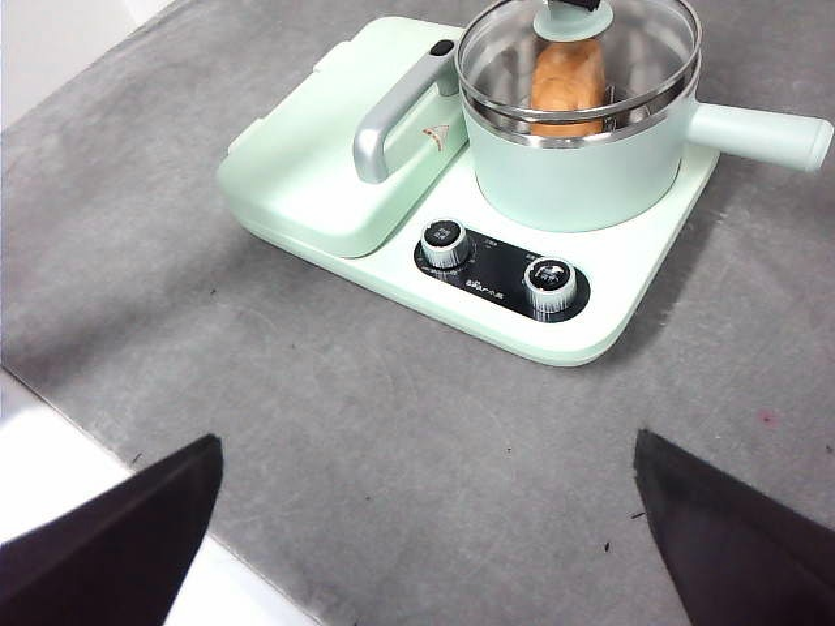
How big is the sideways gap from the hand to the orange-brown potato, and which way, in cm?
=> 9.2 centimeters right
The lid at pixel 647,39 left of the gripper? Reply YES or NO.
=> NO
Suppose you drive the end effector forward by 20 centimeters. Would you still come up short of the steel handle at pixel 436,68? Reply YES or NO.
=> YES
Please tell me how far I should go up or down in the gripper's own frame to center on the steel handle at pixel 436,68. (Unit: cm)
=> 8.2 centimeters up
Up or down in the image to point at the lid at pixel 647,39?
=> up
